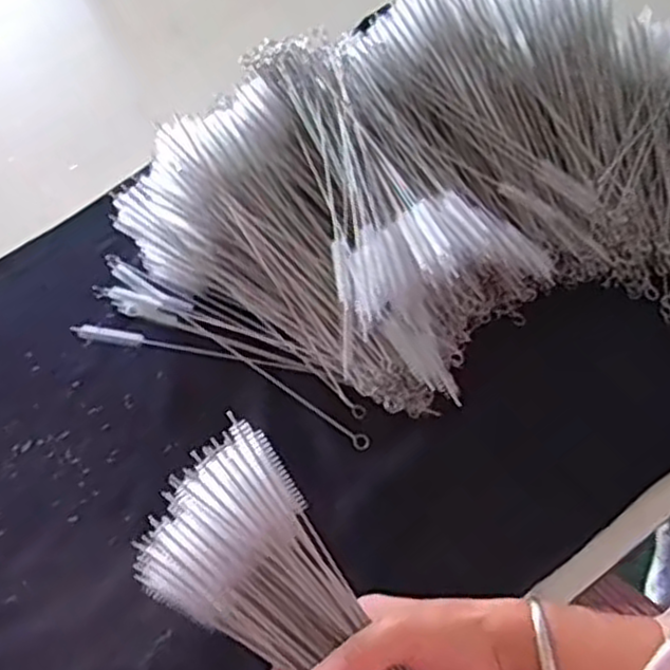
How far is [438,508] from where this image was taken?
55.5cm

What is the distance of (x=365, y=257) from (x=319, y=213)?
2.68 inches

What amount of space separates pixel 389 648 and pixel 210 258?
0.31 m

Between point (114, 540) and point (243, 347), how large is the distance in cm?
16.3

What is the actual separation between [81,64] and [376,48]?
0.32 meters

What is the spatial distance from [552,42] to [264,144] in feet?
0.87

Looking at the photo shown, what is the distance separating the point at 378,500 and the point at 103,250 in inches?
11.43

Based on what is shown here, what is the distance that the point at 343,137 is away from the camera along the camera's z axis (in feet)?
1.93

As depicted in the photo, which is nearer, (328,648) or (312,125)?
(328,648)

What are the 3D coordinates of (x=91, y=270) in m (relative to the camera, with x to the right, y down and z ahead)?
(-0.193, -0.052, 0.631)

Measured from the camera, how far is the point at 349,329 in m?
0.55

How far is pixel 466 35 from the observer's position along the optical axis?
667mm

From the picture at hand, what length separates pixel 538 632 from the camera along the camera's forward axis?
0.44 metres

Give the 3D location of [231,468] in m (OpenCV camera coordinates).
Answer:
(-0.057, 0.073, 0.444)

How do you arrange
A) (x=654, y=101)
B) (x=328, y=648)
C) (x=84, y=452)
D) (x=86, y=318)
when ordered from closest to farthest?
(x=328, y=648), (x=84, y=452), (x=86, y=318), (x=654, y=101)

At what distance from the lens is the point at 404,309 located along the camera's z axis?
0.54 meters

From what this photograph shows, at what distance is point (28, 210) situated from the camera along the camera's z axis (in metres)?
0.70

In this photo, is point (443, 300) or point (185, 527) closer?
point (185, 527)

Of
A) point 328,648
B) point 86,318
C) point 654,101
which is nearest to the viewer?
point 328,648

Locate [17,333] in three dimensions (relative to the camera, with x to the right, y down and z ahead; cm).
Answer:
(-24.4, -0.2, 61.1)

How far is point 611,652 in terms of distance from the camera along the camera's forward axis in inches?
16.95

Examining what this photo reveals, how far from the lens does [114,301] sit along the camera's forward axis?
62.8 cm
